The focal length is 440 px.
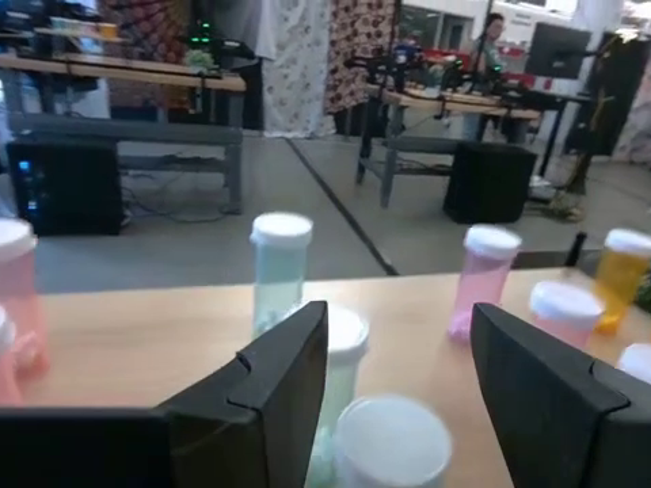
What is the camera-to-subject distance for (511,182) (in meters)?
3.208

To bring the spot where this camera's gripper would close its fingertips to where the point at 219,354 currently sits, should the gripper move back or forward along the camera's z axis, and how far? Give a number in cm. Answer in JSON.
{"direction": "forward", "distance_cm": 10.4}

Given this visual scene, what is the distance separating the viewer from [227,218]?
290.7 centimetres

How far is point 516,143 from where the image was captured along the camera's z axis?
138.49 inches

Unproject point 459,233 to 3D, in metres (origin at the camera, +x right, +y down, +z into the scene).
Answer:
(0.961, -0.073, 3.078)

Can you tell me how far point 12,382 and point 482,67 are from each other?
384.4 centimetres

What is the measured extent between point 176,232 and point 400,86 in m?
1.832

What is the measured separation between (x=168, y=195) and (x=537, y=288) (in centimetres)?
307.4

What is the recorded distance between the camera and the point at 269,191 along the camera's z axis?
3447 millimetres

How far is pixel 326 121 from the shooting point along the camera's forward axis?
4855 millimetres

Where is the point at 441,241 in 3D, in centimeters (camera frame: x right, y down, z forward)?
(78.9, -1.3, 292.1)

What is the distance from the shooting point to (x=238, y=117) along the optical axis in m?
2.758

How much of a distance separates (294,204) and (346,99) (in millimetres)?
2061

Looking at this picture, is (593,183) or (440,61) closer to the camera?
(440,61)

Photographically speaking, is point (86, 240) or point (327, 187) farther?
point (327, 187)

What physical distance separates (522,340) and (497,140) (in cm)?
389.3

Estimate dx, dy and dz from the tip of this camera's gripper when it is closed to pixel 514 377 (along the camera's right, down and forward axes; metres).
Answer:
(0.016, 0.006, -0.027)

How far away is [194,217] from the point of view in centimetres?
284.1

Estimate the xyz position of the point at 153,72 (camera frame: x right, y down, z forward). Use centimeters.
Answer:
(-93.1, -93.8, 249.7)

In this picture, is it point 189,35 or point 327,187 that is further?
point 327,187

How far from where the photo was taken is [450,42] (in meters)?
4.336

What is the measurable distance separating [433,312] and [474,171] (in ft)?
10.008

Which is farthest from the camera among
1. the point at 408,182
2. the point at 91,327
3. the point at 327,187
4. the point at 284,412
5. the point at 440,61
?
the point at 408,182

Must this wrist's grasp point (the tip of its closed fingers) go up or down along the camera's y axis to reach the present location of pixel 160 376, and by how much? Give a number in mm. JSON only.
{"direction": "down", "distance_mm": 37}

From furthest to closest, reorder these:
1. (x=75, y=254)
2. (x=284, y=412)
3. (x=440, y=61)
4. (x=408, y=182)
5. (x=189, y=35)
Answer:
(x=408, y=182) > (x=440, y=61) > (x=189, y=35) > (x=75, y=254) > (x=284, y=412)

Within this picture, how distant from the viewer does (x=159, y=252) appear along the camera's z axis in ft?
7.911

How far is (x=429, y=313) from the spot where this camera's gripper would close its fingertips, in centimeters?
15.9
